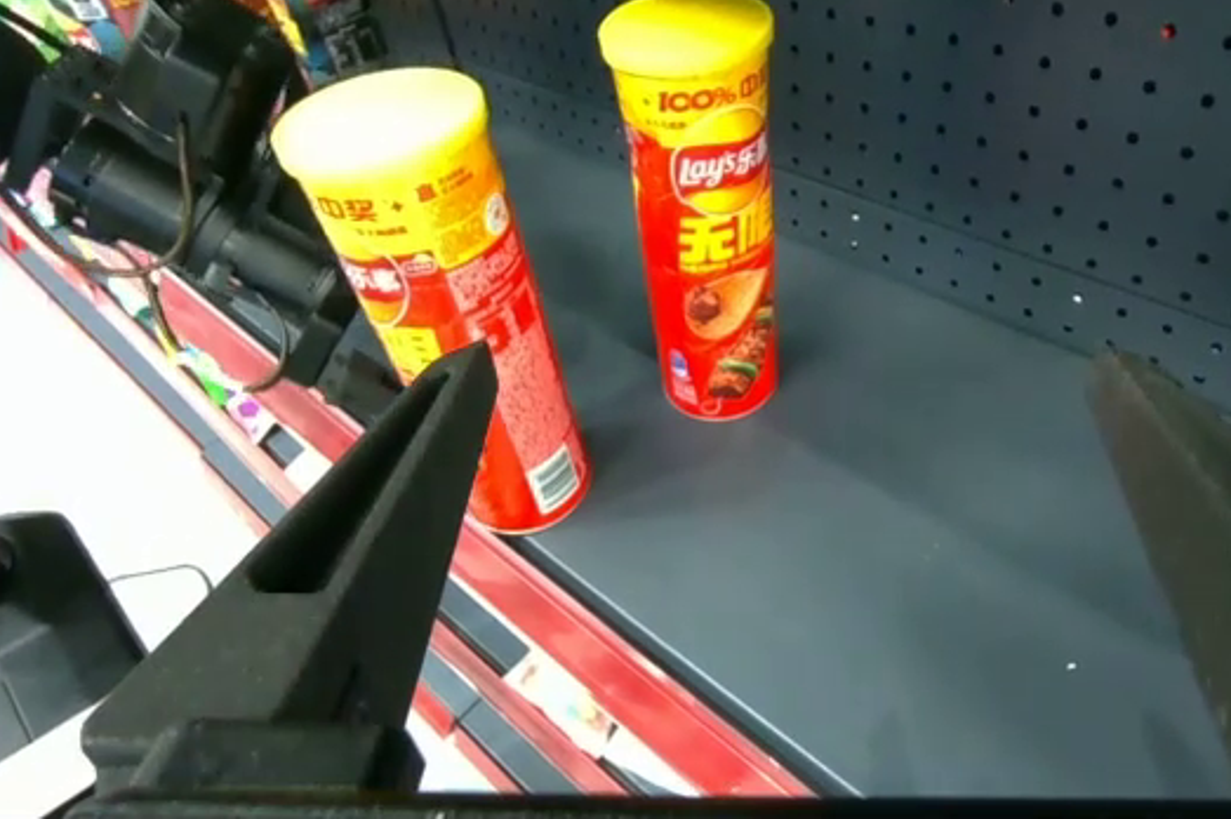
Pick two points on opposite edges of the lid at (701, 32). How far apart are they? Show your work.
Real size ≈ 6.8 cm
Opposite edges: (599, 32), (770, 32)
Size in pixels = 770 - 599 = 171 px
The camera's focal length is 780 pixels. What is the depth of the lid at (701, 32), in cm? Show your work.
Distance from the camera = focal length × real size / size in pixels = 780 × 6.8 / 171 = 31.0 cm
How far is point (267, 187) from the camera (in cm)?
37.1
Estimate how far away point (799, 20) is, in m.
0.455
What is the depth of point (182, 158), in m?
0.349
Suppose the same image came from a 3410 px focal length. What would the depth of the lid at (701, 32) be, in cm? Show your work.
Distance from the camera = focal length × real size / size in pixels = 3410 × 6.8 / 171 = 135.6 cm
